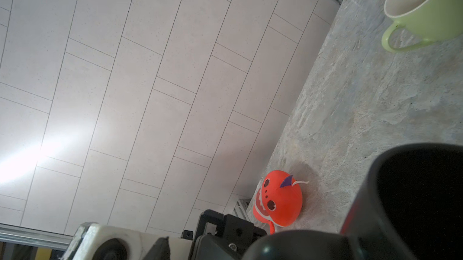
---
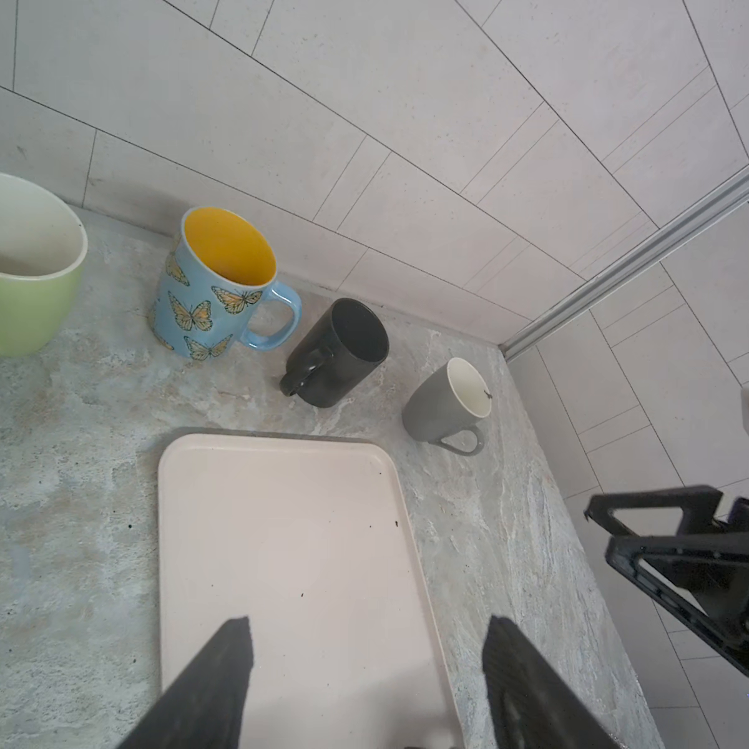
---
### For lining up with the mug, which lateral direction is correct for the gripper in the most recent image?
left

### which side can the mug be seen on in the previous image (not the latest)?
right

